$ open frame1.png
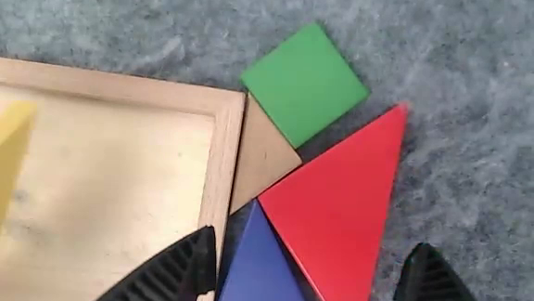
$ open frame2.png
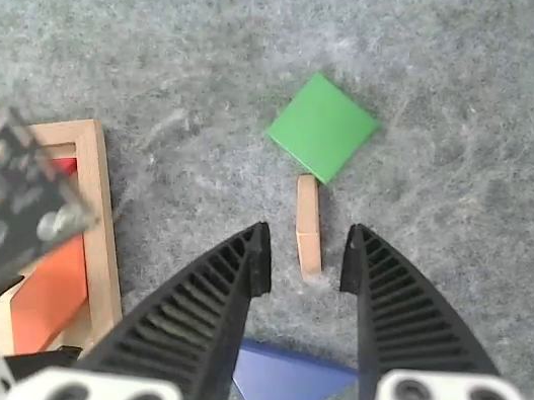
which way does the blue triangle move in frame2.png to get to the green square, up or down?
Up
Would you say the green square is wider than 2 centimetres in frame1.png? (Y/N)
Y
